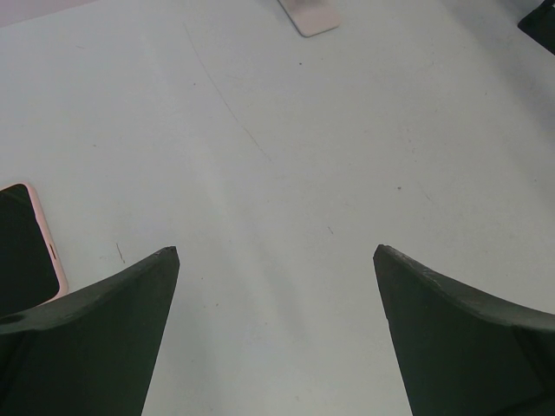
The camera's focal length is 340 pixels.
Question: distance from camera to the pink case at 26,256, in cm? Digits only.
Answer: 36

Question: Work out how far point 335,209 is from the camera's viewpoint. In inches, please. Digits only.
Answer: 16

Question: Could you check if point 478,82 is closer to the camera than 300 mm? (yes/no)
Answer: No

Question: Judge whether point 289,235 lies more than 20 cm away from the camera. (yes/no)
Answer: Yes

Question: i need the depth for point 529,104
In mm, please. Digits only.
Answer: 472

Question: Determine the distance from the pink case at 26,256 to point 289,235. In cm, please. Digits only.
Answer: 29

